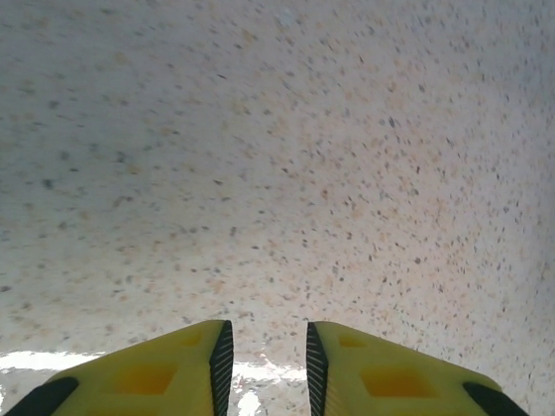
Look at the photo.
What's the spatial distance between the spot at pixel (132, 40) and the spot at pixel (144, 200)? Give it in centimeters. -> 6 cm.
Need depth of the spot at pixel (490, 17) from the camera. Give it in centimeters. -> 22 cm.
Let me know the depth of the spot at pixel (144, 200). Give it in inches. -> 6 in.
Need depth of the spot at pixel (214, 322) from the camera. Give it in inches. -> 3 in.
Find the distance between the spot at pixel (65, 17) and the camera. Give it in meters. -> 0.13 m.
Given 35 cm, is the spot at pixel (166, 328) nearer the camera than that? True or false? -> True.
